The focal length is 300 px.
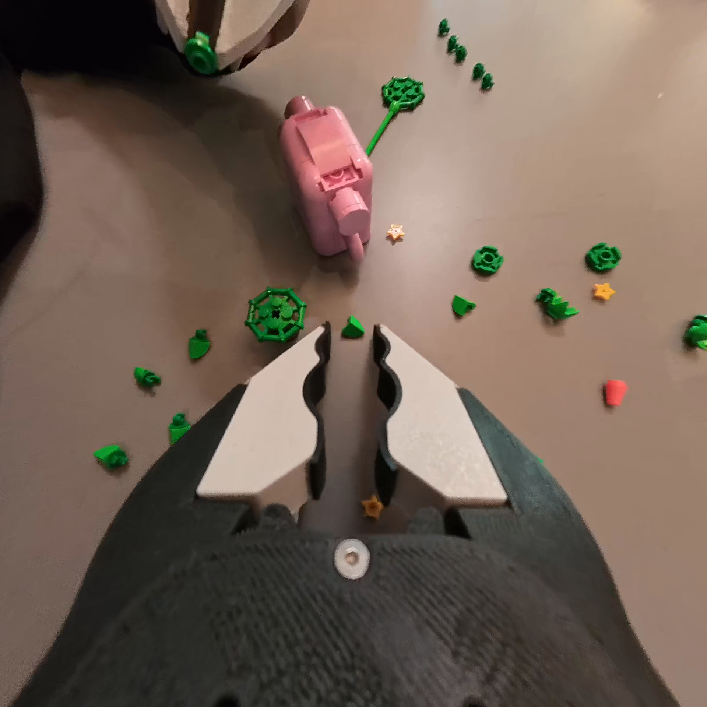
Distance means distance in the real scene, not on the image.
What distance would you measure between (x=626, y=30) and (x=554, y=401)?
288 mm

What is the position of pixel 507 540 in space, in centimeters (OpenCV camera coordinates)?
(2.9, 3.5, 5.6)

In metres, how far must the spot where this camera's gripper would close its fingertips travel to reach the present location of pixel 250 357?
0.057

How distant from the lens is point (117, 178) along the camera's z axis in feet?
0.630

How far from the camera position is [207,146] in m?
0.198

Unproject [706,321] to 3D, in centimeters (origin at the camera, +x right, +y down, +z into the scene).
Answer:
(17.6, -1.6, 14.8)

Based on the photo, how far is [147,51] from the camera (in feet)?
0.746

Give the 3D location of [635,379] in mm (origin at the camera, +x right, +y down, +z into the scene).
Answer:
(140, 13, 147)

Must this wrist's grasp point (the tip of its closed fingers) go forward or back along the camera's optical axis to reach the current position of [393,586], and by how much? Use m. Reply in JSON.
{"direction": "back", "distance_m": 0.106}

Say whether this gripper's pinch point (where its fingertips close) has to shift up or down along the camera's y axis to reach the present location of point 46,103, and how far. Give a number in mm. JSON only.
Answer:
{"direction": "up", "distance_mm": 165}

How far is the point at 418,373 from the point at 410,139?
17.6cm

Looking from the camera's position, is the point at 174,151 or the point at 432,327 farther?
the point at 174,151

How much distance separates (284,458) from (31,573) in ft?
0.514

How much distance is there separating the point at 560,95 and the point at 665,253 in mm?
130

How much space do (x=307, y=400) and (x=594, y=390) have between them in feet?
0.472

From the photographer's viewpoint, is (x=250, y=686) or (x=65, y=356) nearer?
(x=250, y=686)

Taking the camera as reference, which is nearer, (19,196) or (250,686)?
(250,686)

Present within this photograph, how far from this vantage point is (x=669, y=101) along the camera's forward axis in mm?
197

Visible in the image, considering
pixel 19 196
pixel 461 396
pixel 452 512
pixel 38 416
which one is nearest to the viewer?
pixel 452 512

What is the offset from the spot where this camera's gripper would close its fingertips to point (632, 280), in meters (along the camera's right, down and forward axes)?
(0.152, -0.025, 0.009)

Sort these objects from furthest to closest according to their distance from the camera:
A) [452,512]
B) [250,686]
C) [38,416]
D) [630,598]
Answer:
[38,416] > [630,598] > [452,512] > [250,686]

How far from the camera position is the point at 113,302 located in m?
0.167

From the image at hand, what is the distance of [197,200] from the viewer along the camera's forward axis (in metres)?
0.186

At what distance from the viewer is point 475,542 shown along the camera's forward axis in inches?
2.19

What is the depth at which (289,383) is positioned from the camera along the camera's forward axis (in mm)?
95

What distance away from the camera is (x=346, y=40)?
0.733 ft

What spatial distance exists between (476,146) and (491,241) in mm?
72
